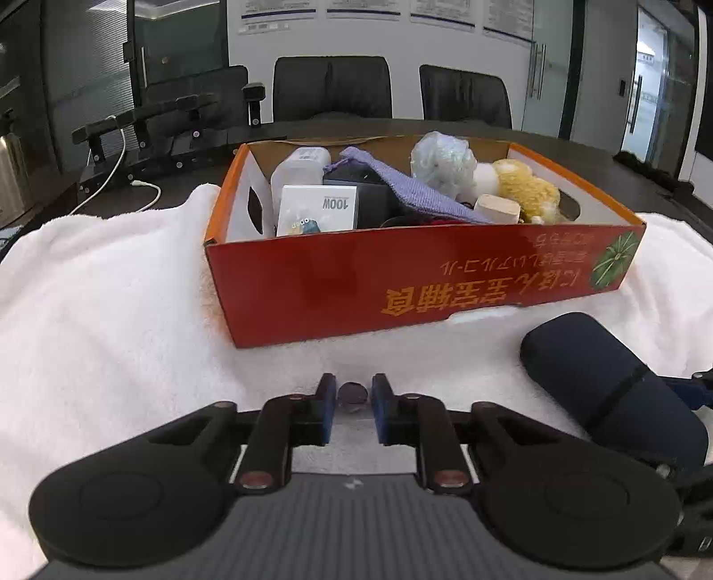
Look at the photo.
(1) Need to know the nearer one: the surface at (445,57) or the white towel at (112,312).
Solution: the white towel at (112,312)
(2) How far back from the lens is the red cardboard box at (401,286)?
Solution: around 17.1 centimetres
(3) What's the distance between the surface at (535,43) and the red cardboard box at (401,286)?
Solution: around 335.5 centimetres
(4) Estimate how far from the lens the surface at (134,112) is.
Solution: around 35.4 centimetres
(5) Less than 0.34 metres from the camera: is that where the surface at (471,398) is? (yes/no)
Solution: yes
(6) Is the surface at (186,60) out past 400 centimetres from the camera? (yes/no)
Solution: no
